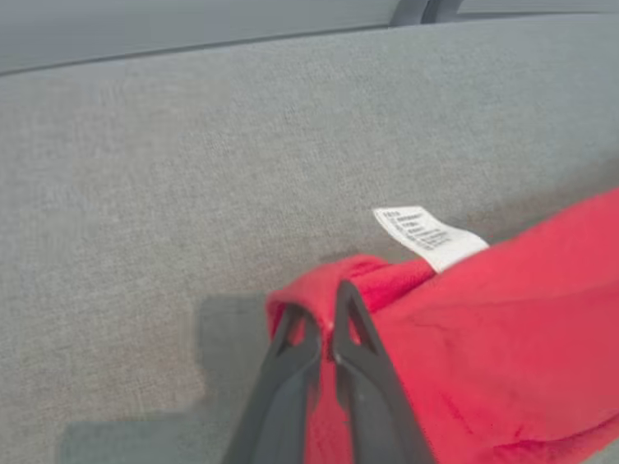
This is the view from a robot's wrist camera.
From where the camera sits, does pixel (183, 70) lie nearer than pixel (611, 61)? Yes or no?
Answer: Yes
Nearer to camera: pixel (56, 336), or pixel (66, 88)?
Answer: pixel (56, 336)
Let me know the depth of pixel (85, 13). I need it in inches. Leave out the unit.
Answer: 17.9
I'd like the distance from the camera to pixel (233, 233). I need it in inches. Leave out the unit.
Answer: 9.6
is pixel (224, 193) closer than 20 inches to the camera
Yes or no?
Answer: Yes
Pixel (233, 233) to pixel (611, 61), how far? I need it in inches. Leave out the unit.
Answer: 15.2
